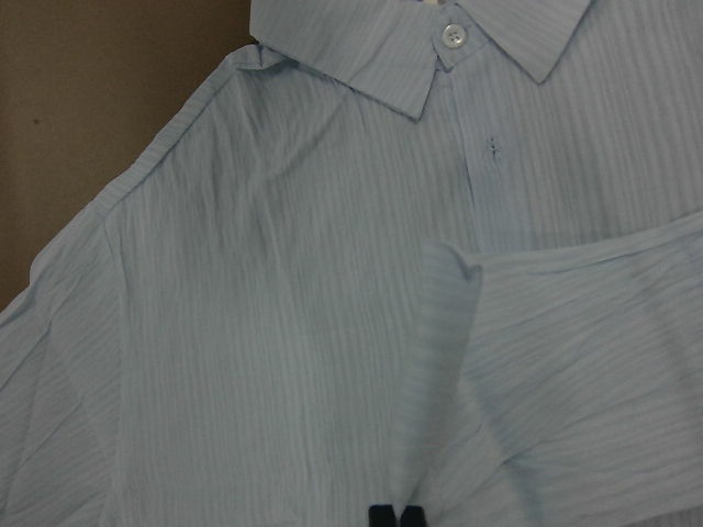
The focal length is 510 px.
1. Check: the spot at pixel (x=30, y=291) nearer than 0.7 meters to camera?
Yes.
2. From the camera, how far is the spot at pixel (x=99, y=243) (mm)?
~346 millimeters.
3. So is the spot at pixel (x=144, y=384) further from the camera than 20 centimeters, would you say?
Yes.
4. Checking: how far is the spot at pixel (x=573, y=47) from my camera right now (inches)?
~10.1 inches.
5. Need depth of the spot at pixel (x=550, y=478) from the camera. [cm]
~24.5 centimeters.
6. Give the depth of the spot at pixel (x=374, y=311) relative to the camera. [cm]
~28.2 centimeters.
